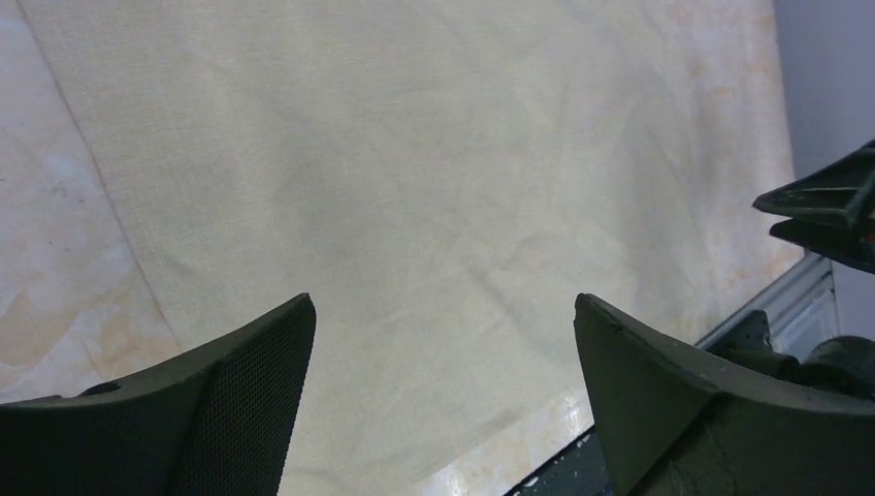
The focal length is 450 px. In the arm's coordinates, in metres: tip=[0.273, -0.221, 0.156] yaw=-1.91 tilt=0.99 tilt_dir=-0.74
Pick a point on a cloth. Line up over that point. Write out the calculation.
Cloth: at (445, 162)
Where the gripper would land: (326, 281)
Offset right in the image ~ 0.084 m
Offset up in the image ~ 0.081 m
Image right, in the arm's axes = (cos(yaw), sin(yaw)) = (cos(-1.91), sin(-1.91)) = (-0.333, -0.943)
Image up, in the arm's axes = (-sin(yaw), cos(yaw)) = (0.943, -0.333)
Move = offset right * image right + offset up * image up = 0.084 * (-0.333, -0.943) + 0.081 * (0.943, -0.333) = (0.048, -0.106) m
Goal = tip + move = (0.273, -0.221) + (0.048, -0.106) = (0.321, -0.327) m
Length of the move = sqrt(0.048**2 + (-0.106)**2) = 0.116 m
Already lined up (within 0.02 m)? 0.116 >= 0.02, so no
